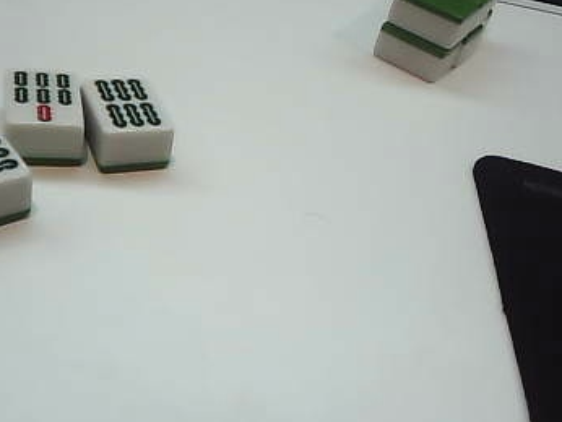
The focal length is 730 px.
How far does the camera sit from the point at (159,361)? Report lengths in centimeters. 25.3
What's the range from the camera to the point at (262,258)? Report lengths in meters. 0.304
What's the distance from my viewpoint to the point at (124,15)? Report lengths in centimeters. 44.2
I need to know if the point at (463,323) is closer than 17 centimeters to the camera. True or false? False.
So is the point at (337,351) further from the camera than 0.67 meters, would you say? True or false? False.
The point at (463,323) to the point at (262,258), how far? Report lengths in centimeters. 8.5
